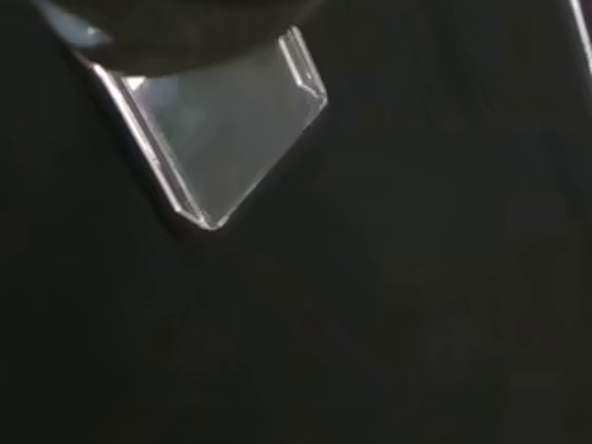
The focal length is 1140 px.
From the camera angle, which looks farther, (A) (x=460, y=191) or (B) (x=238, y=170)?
(A) (x=460, y=191)

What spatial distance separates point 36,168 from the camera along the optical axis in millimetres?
388

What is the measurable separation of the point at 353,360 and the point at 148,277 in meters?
0.137

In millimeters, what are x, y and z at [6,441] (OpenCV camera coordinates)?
(-93, 71, 380)

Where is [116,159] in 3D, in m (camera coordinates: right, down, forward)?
(-0.064, -0.022, 0.414)

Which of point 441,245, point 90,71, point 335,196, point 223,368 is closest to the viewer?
point 90,71

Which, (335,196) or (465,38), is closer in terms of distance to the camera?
(335,196)

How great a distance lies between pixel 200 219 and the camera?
17.57 inches

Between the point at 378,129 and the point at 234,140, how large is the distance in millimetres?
103

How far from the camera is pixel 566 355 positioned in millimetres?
703

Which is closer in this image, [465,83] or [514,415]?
[465,83]

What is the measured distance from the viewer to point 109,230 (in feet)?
1.353

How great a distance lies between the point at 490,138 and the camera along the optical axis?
62.5cm

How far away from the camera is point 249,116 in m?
0.467

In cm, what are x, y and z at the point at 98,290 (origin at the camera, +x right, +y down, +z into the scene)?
(-6.9, 2.4, 40.9)

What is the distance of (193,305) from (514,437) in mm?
278

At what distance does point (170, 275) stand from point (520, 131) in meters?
0.288

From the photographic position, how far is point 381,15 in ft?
1.780

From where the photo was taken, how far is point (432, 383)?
581 millimetres

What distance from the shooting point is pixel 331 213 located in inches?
20.18

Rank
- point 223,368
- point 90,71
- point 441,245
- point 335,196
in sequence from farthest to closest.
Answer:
point 441,245 → point 335,196 → point 223,368 → point 90,71

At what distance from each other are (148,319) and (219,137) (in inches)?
3.08

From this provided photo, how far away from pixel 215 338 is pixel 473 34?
249 millimetres
